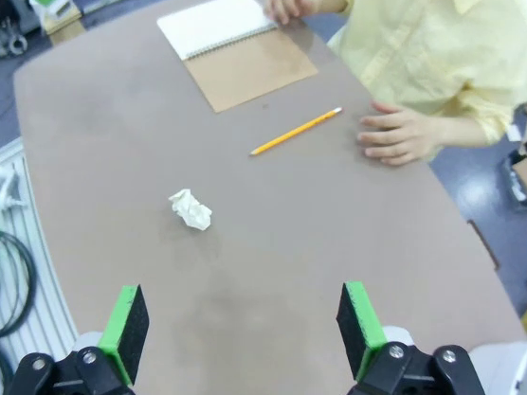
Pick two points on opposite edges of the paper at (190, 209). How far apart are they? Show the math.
Physical span ≈ 6.1 cm
Endpoints: (175, 194), (207, 226)
Span in pixels = √((207 − 175)² + (226 − 194)²) = 45 px
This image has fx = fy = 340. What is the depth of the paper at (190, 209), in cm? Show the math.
Distance from the camera = focal length × physical span / span in pixels = 340 × 6.1 / 45 = 46.1 cm
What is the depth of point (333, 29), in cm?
187.0
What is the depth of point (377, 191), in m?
0.499
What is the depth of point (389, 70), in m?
0.605
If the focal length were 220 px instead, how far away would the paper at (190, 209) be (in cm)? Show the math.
Distance from the camera = focal length × physical span / span in pixels = 220 × 6.1 / 45 = 29.8 cm
